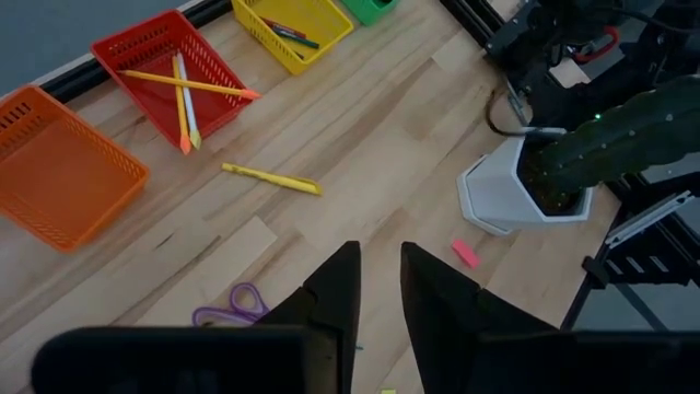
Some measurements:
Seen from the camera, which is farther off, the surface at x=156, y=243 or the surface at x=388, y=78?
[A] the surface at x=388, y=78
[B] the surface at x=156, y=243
[A]
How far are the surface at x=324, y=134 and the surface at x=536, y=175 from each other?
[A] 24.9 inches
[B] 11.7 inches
[B]
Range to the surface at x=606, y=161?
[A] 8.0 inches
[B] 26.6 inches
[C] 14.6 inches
[C]
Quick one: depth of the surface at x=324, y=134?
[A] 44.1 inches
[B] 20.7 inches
[B]
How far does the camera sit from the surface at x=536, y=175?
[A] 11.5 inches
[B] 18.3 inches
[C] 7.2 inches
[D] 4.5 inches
[B]
